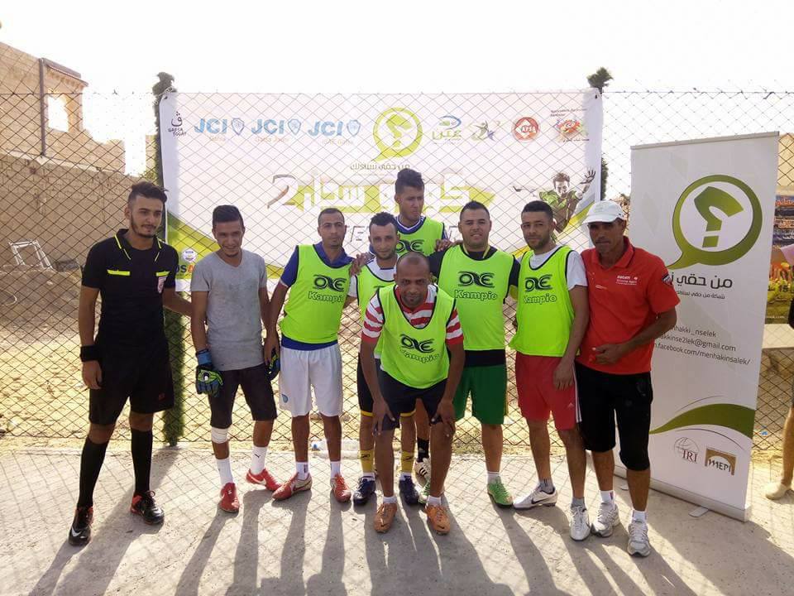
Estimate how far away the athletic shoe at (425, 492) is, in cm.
360.5
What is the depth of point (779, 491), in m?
3.656
